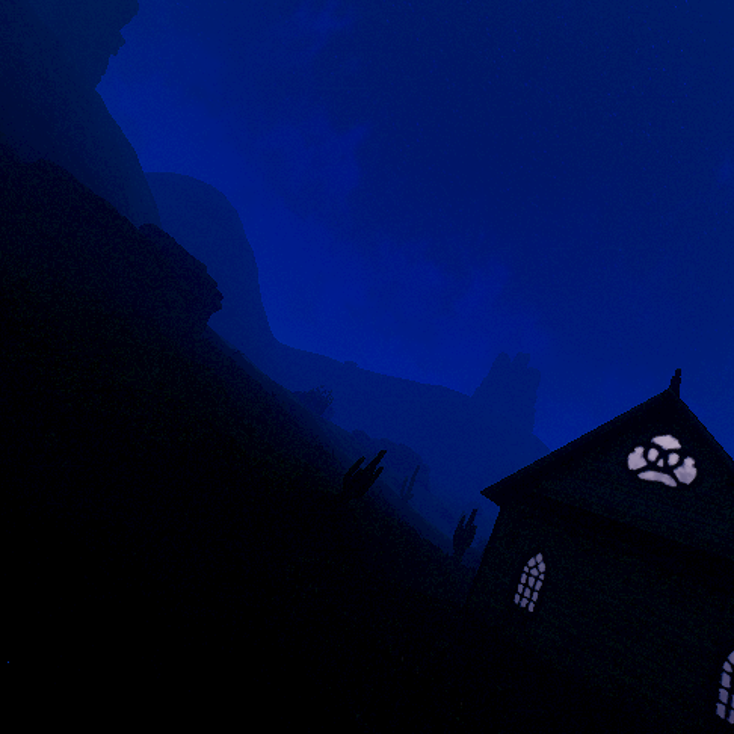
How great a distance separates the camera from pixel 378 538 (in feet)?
73.1

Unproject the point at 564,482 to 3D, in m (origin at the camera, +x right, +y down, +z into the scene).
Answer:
(7.26, 4.18, 17.64)

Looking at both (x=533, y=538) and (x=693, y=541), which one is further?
(x=533, y=538)

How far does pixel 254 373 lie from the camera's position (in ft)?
183

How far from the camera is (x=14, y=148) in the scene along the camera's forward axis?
1521 inches

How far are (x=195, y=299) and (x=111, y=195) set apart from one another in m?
22.8

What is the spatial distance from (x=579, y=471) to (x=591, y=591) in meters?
3.86

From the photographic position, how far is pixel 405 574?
23204 mm

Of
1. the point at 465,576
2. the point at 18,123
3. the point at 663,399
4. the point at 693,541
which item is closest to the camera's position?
the point at 693,541

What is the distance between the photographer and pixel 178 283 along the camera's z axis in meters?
39.7

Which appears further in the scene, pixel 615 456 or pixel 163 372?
pixel 163 372

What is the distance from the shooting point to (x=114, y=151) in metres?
58.8

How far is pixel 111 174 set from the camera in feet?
185

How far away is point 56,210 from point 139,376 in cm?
1866

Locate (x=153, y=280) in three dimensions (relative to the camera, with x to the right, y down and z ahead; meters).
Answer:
(-15.27, -6.38, 35.69)

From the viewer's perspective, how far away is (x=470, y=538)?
3126 cm

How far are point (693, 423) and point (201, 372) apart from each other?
22.1 m

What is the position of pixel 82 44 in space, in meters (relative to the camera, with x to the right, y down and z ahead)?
(-35.12, -40.06, 59.22)

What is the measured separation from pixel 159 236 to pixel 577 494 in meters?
41.0

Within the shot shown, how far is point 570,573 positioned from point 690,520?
4111 millimetres

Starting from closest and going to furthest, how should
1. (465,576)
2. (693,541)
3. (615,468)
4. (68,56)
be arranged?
(693,541) < (615,468) < (465,576) < (68,56)

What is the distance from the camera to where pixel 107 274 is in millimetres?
30396
